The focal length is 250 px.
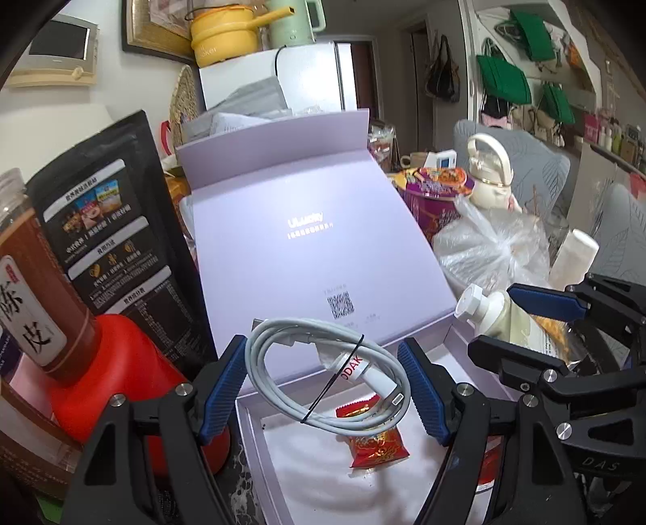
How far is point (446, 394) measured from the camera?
7.1 centimetres

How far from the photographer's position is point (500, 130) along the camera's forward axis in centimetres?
50.4

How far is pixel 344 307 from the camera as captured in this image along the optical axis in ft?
0.673

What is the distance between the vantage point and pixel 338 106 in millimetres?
694

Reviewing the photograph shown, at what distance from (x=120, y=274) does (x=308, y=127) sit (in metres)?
0.239

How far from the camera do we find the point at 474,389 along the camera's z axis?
2.72 inches

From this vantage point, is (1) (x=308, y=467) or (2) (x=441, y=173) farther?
(2) (x=441, y=173)

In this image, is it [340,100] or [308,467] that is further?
[340,100]

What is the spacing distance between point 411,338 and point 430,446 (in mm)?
144

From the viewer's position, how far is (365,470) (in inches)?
6.25

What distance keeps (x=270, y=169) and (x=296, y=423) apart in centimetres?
26.6

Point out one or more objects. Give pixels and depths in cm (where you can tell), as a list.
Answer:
- brown jar (36, 275)
- tube (496, 315): 9.9 cm
- black pouch (117, 242): 14.8 cm
- coiled white cable (323, 375)
- red snack packet (377, 444): 15.6 cm
- red container (120, 375): 9.3 cm

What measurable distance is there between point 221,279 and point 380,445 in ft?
0.631

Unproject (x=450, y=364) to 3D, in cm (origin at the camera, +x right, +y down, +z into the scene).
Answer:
(13.7, 9.7, 22.6)

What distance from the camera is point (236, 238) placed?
0.731ft

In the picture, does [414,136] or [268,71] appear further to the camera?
[414,136]

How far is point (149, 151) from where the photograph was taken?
5.76 inches

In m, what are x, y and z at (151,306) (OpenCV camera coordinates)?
(-0.148, 0.029, 0.178)
